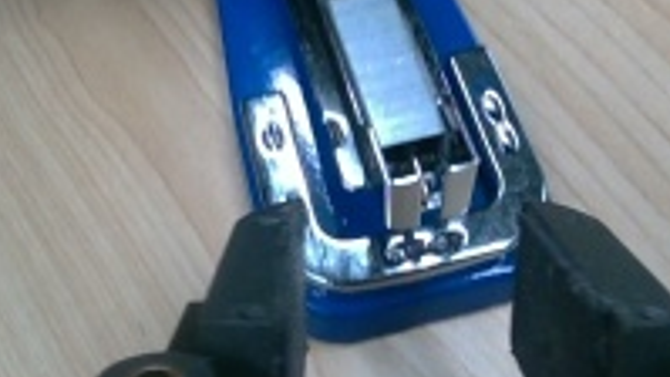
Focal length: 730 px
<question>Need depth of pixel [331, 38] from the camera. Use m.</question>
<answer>0.141</answer>
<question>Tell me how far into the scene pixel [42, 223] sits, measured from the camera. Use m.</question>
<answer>0.160</answer>
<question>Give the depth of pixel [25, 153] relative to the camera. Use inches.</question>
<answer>6.7</answer>
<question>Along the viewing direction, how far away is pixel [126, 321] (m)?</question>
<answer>0.147</answer>
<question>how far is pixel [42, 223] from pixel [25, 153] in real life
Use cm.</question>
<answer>2.0</answer>
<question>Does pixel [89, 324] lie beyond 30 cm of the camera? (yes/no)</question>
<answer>no</answer>
